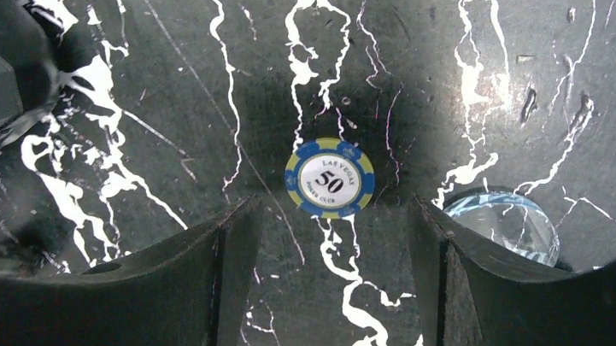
Q1. How wide must the gripper open to fit around the chip?
A1. The breadth of the chip is about 4.0 cm.

